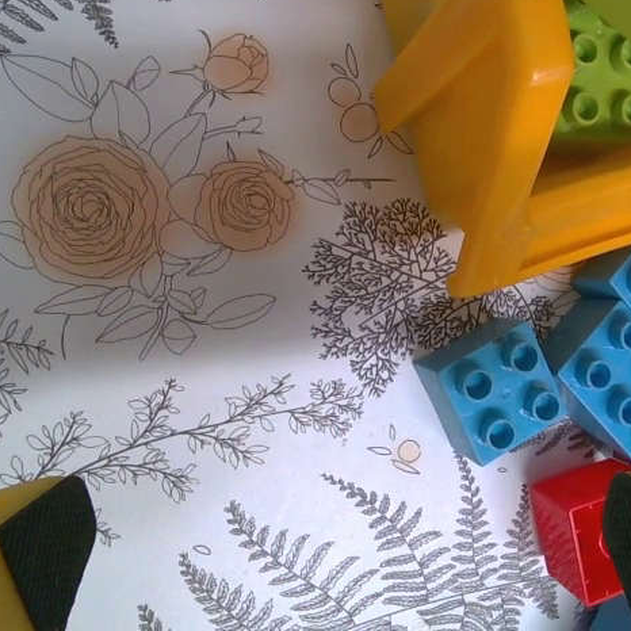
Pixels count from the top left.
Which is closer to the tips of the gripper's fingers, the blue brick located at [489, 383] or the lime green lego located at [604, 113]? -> blue brick
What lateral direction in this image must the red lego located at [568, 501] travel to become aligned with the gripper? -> left
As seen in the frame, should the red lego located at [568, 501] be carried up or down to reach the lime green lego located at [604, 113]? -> up
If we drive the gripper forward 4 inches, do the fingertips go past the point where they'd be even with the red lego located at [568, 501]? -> yep
